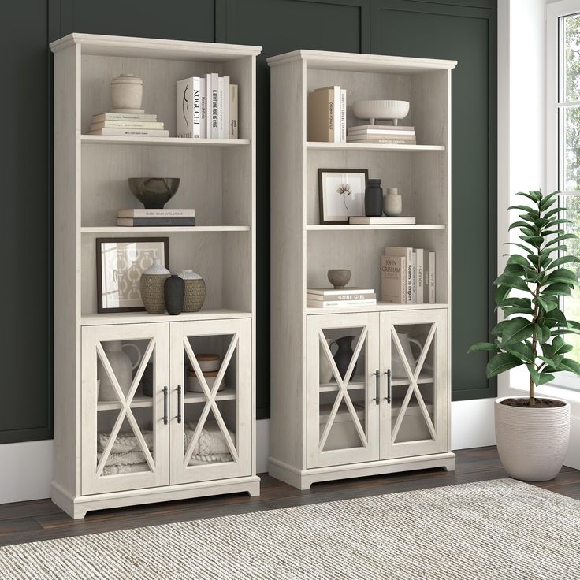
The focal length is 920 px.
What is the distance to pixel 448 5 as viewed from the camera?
16.5 feet

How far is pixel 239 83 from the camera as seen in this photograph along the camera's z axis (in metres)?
4.25

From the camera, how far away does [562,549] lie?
3.45 metres

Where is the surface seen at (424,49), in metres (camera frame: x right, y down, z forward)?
(0.73, -1.31, 4.98)

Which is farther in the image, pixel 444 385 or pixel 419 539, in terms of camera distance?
pixel 444 385

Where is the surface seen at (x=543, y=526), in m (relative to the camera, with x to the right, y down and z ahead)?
(1.03, 0.96, 3.73)

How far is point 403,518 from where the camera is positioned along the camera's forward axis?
383 centimetres

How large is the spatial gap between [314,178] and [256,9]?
879 mm

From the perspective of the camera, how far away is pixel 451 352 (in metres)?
4.95

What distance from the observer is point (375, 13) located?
4.82 meters

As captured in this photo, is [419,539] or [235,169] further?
[235,169]

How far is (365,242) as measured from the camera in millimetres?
4812

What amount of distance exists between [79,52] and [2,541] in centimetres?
200

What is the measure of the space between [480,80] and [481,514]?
8.21 ft

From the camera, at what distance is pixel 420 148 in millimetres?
4551

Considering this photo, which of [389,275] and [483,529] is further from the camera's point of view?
[389,275]

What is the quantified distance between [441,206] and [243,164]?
3.57 feet

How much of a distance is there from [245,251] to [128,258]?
54cm

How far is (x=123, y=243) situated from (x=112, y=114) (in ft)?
2.00

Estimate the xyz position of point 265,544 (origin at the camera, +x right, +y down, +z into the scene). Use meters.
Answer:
(-0.09, 0.98, 3.51)

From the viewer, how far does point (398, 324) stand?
4504 millimetres
